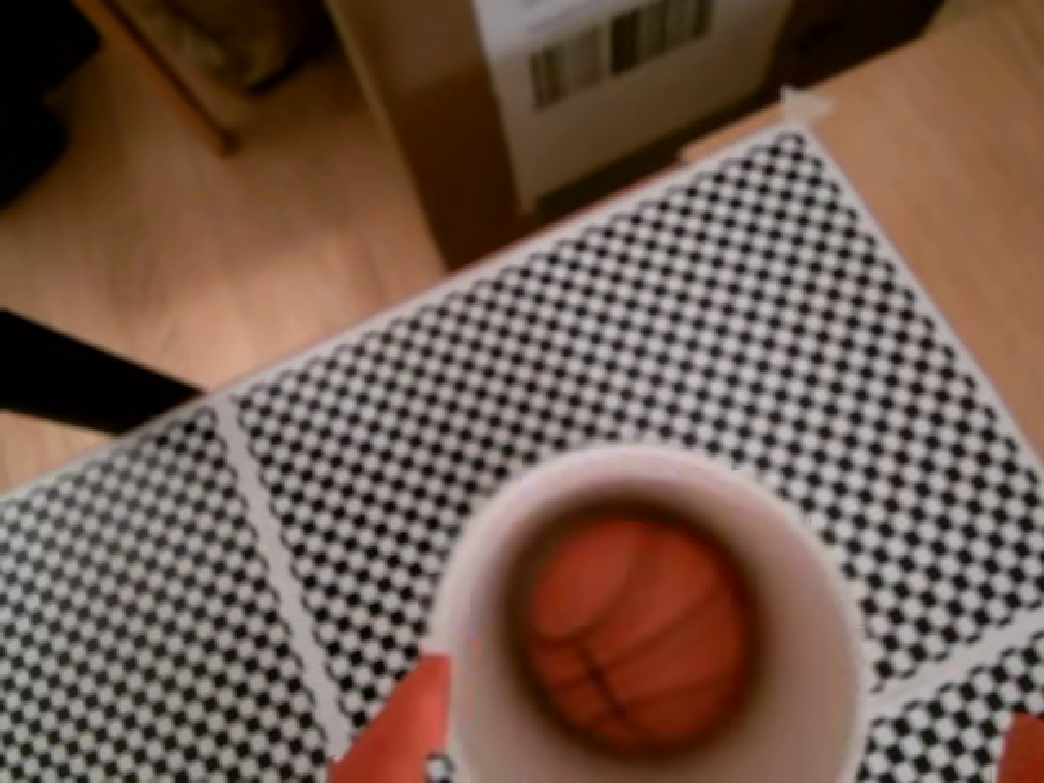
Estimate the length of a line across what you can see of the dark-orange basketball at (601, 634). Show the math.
True size ~ 6.8 cm
Endpoints: (519, 631), (755, 641)
Size in pixels = sqrt((755 - 519)**2 + (641 - 631)**2) = 236 px
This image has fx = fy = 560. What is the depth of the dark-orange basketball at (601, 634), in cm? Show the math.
Depth = focal length * true size / size in pixels = 560 * 6.8 / 236 = 16.1 cm
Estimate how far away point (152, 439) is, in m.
0.236
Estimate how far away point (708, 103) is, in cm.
42.3
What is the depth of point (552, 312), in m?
0.234
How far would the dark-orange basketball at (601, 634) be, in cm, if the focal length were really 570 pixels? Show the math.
Depth = focal length * true size / size in pixels = 570 * 6.8 / 236 = 16.4 cm
